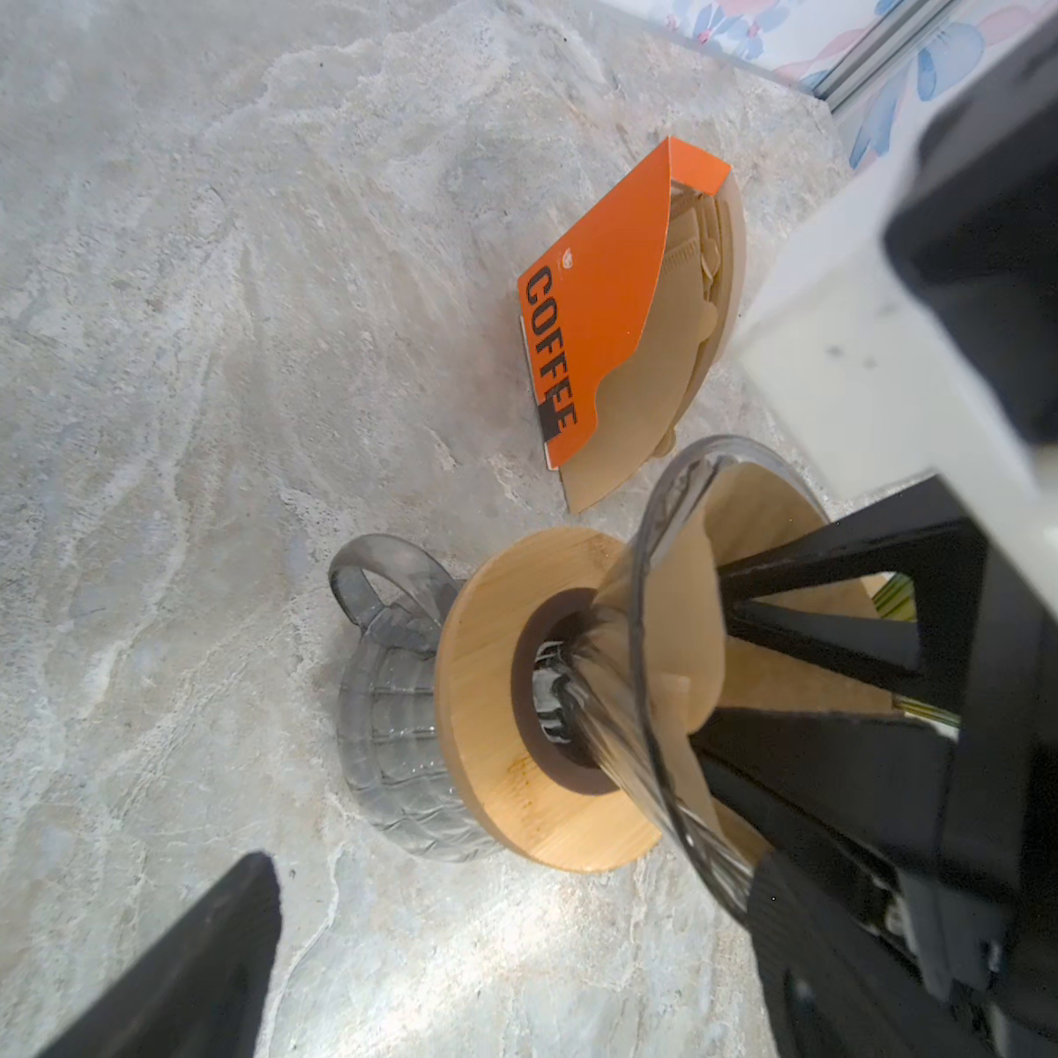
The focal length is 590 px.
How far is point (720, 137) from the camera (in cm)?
53.7
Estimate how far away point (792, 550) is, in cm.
15.0
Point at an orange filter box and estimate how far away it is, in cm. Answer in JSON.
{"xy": [632, 292], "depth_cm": 28.2}
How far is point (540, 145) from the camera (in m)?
0.406
